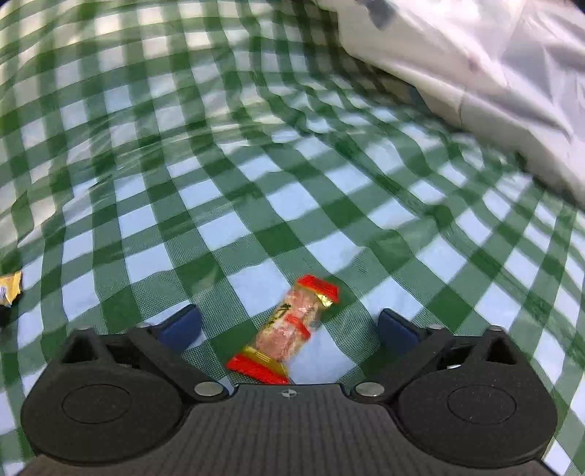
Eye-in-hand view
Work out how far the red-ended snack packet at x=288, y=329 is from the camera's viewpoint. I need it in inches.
Estimated at 5.3 inches.
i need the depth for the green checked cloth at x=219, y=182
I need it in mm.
Close to 228 millimetres.
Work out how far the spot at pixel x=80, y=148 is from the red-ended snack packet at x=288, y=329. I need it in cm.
29.8 centimetres
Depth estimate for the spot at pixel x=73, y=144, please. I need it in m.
Close to 0.226 metres.
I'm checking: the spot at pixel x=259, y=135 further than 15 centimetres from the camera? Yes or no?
yes
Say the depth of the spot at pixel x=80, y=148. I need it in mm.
Its depth is about 230 millimetres.
